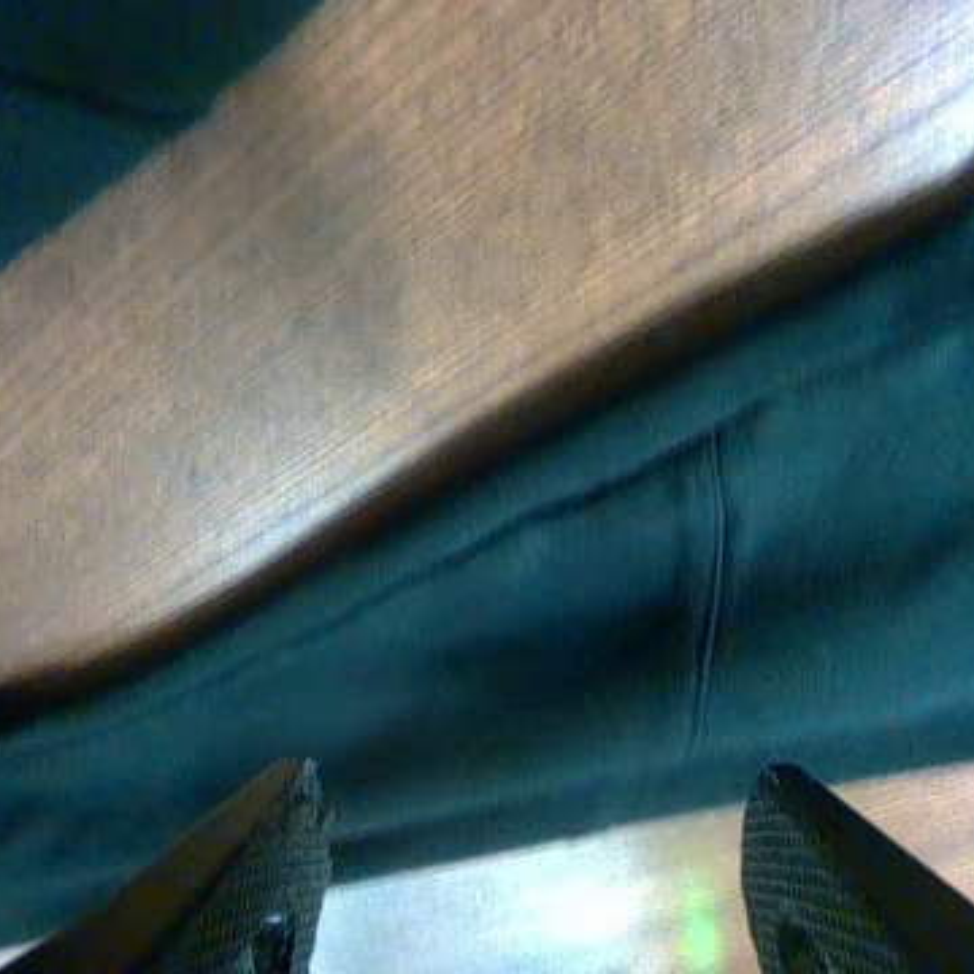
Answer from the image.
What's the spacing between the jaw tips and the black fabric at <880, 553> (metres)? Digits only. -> 0.102
